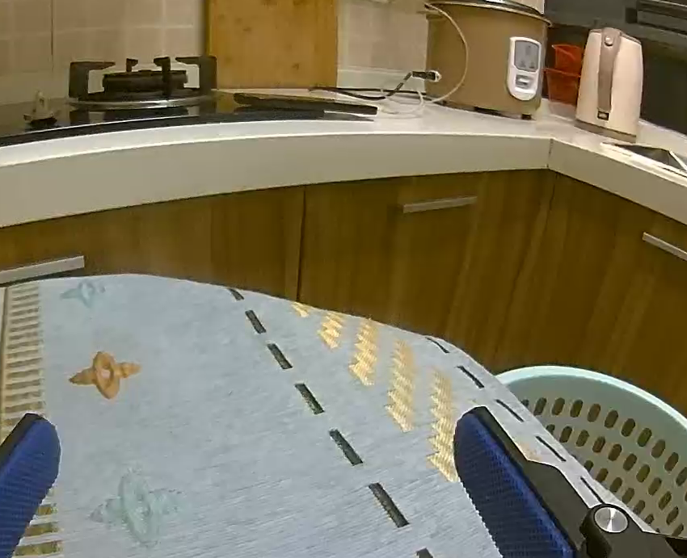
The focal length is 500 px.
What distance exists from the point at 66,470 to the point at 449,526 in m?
0.181

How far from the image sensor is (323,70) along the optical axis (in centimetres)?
105.3

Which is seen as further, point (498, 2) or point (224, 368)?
point (498, 2)

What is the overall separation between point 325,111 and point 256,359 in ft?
1.249

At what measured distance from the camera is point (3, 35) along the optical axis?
0.655 metres

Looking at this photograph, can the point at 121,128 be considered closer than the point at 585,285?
Yes

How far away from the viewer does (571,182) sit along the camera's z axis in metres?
0.715

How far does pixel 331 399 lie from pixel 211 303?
123mm

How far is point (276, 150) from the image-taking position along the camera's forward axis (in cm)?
44.0

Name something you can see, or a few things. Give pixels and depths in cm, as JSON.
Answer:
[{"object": "cloth-covered table", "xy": [178, 432], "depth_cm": 23.4}, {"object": "white countertop", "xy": [178, 157], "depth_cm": 38.5}, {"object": "rice cooker", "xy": [489, 52], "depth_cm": 85.3}, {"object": "kettle", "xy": [610, 77], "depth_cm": 90.0}]

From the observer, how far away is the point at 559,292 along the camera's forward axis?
0.773 metres

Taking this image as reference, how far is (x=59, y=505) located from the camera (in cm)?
18.0

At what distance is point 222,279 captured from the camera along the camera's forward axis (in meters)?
0.481

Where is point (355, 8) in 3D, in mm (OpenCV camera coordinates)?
(50, -644, 1068)

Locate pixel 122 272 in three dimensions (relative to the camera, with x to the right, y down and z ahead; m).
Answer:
(-0.195, -0.006, 0.409)

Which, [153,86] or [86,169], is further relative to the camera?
[153,86]

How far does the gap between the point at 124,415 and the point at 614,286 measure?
701mm

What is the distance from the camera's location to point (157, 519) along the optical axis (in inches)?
7.32
